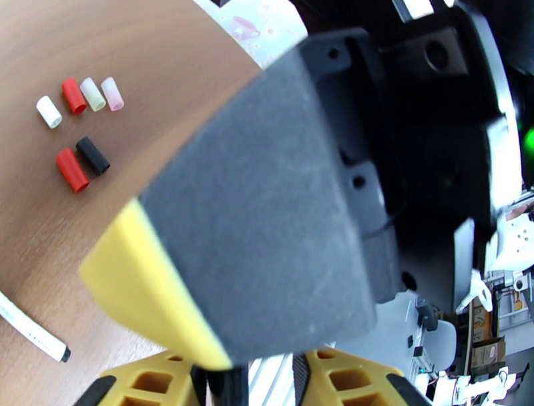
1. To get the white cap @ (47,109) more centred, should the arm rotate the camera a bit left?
Yes
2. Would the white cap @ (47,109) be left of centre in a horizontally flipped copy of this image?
No
